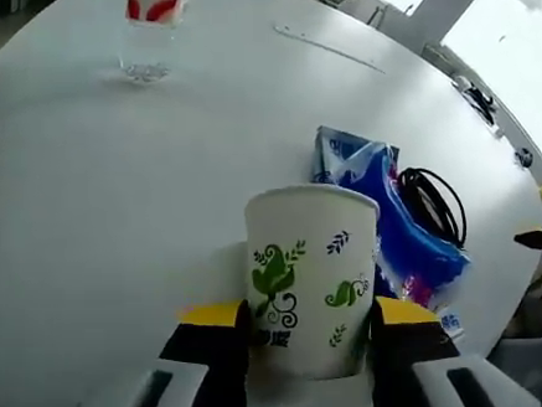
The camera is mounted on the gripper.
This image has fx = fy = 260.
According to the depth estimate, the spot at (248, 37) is 34 cm from the camera.
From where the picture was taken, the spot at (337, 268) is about 10 cm away.
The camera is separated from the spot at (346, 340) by 9 cm.
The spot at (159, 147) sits 18 cm from the camera.
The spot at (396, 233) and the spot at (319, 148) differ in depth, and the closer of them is the spot at (396, 233).
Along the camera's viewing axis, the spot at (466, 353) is 17 cm out.
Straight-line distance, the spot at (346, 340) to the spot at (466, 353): 19 cm.
